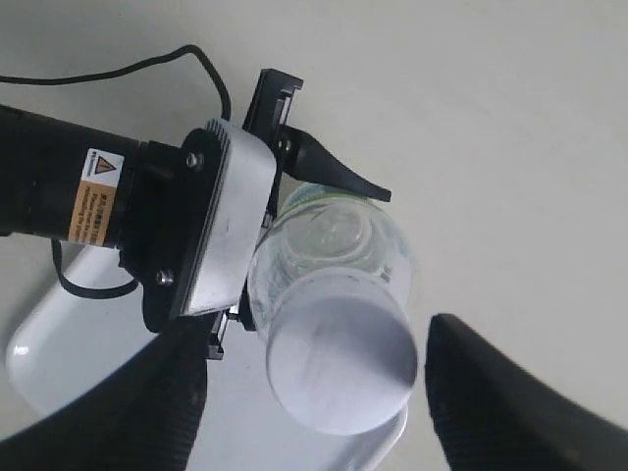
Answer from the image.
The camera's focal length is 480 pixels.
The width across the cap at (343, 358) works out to 3.8 centimeters.
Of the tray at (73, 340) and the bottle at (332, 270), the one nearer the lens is the bottle.
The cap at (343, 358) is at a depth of 12.1 centimeters.
